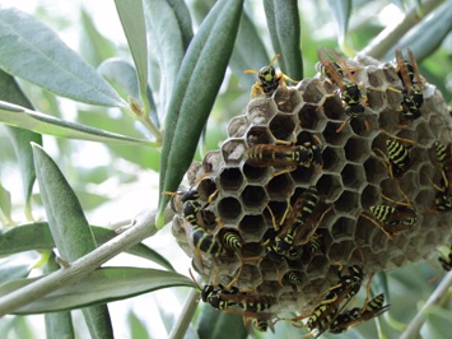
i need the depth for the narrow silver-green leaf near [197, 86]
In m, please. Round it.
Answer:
0.26 m or so.
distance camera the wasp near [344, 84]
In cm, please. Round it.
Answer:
The camera is 29 cm from the wasp near [344, 84].
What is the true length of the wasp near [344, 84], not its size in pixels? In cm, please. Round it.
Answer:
It measures roughly 2 cm.
